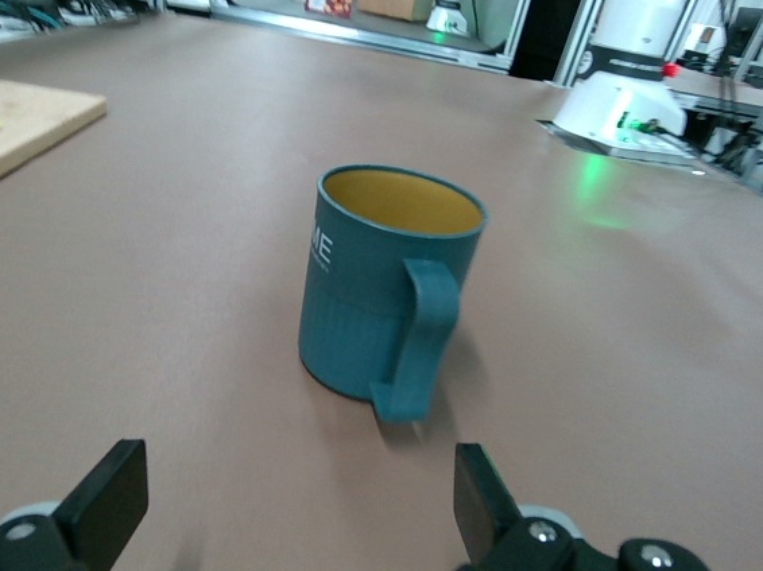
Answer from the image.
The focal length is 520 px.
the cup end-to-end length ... 12.1 centimetres
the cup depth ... 21.1 centimetres
